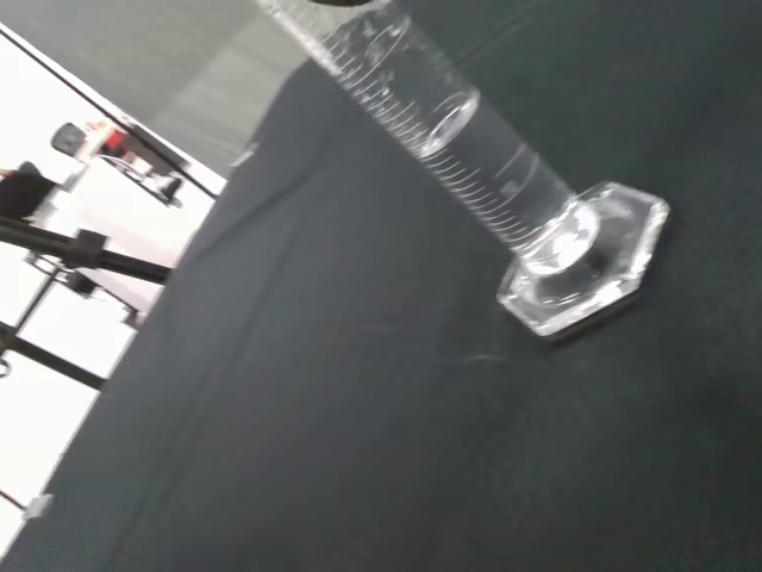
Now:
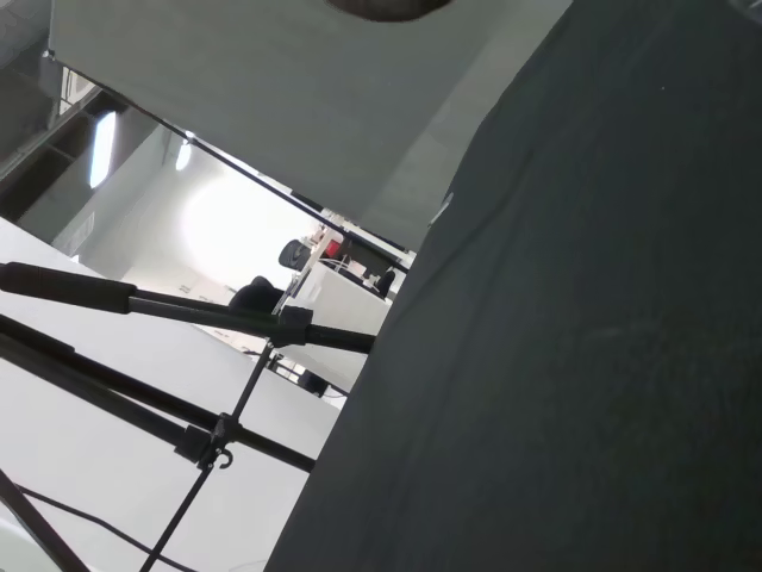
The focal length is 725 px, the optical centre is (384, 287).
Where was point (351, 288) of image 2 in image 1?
[136, 193]
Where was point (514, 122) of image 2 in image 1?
[320, 95]
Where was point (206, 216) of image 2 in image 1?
out of view
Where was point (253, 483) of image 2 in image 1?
[7, 383]
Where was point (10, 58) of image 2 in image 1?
out of view
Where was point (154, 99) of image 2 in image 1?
out of view
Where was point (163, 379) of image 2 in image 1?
out of view
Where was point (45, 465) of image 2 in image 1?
out of view
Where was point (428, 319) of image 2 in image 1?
[224, 270]
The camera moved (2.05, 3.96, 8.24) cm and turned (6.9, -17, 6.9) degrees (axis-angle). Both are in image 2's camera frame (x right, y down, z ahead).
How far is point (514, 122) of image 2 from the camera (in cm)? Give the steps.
In image 1: (320, 95)
Lens distortion: small
Corrected for the turn = (320, 95) rotated by (-6.9, 17, -6.9) degrees = (519, 180)
Disparity in y = 180 − 122 = 58 px
Pixels from centre = 180 − 287 = -107 px
Depth = (focal length × move down − pixels from centre × move ahead) ÷ disparity = (725 × 3.96 − (-107) × 8.24) ÷ 58 = (2871 − (-881.68)) ÷ 58 = 3752.68 ÷ 58 = 64.7 cm
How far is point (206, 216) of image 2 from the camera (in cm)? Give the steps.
In image 1: out of view, so can't triangulate
Depth ≈ 566.3 cm
